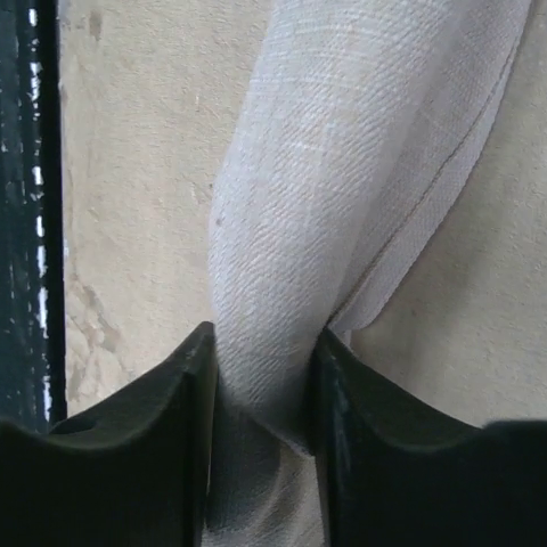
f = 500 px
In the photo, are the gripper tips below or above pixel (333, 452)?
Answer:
In the photo, the gripper tips are above pixel (333, 452).
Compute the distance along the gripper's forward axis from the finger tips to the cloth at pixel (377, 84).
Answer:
About 14 mm along the axis.
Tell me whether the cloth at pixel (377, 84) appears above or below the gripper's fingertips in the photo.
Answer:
In the photo, the cloth at pixel (377, 84) is above the gripper's fingertips.
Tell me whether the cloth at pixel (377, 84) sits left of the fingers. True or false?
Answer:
False
